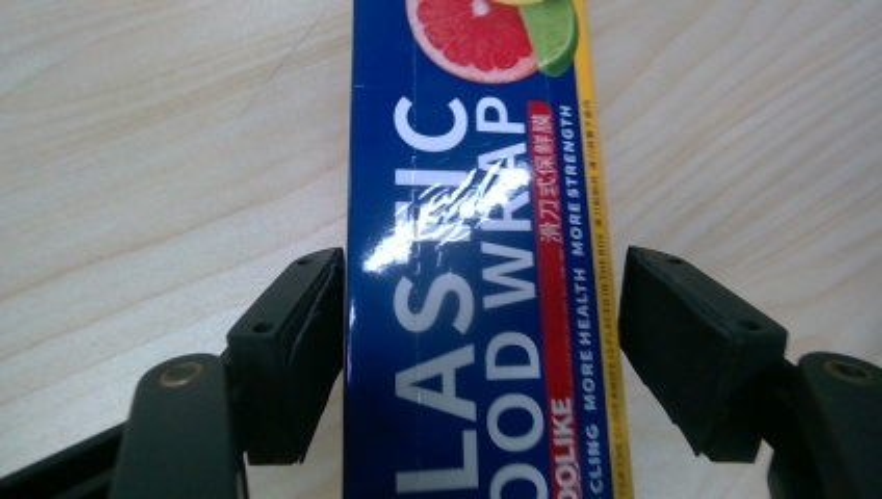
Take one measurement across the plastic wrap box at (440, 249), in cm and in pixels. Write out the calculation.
True span ≈ 4.5 cm
Edges: (348, 249), (608, 249)
Span in the image = 608 − 348 = 260 px
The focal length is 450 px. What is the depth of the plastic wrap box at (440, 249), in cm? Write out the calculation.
Distance = focal length × true span ÷ span in the image = 450 × 4.5 ÷ 260 = 7.8 cm
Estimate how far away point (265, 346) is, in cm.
6.5
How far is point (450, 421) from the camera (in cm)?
6.7
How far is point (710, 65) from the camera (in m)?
0.169
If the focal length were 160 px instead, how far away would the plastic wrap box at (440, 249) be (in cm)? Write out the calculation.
Distance = focal length × true span ÷ span in the image = 160 × 4.5 ÷ 260 = 2.8 cm
